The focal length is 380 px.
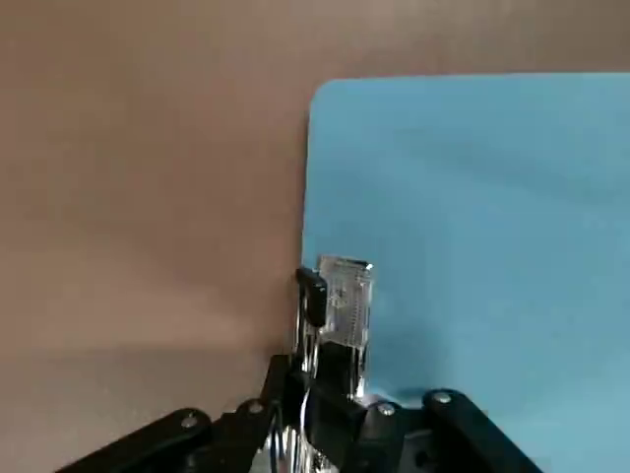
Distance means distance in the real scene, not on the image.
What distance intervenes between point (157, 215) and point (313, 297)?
0.237ft

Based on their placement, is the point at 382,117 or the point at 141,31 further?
the point at 382,117

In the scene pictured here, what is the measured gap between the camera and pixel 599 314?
194 millimetres

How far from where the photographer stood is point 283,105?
146 millimetres

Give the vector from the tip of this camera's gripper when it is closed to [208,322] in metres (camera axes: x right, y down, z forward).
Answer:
(-0.038, -0.019, 0.007)

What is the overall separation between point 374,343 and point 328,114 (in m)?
0.112

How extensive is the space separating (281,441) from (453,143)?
16.1 centimetres

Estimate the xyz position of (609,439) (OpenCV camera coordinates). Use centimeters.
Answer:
(11.6, 8.0, 15.0)

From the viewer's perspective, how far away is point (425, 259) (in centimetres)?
18.8

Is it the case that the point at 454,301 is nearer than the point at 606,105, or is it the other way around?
the point at 606,105

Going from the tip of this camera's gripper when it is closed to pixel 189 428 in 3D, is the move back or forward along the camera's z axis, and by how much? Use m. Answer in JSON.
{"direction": "back", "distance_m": 0.056}

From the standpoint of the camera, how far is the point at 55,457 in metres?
0.175

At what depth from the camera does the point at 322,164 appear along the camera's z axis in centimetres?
19.1

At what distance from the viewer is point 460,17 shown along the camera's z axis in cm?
13.9

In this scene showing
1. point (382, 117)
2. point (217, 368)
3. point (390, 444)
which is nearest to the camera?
point (390, 444)

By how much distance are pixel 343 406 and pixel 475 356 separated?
11.7 centimetres

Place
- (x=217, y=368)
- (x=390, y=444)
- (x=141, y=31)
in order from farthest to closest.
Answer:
(x=217, y=368), (x=141, y=31), (x=390, y=444)

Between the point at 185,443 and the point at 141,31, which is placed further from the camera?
the point at 141,31

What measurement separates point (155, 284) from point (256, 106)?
3.31 inches

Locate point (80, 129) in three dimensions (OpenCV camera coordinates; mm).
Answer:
(-93, -43, 149)

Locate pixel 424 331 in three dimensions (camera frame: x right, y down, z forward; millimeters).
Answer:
(53, 46, 187)

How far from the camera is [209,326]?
163 millimetres

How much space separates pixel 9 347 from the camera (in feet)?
0.542

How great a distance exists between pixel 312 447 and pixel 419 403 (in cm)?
10.4

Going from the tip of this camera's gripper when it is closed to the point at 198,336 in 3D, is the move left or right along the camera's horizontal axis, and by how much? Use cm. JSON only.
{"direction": "left", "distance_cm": 4.2}

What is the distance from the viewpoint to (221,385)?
168 mm

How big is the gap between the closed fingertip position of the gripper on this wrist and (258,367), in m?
0.020
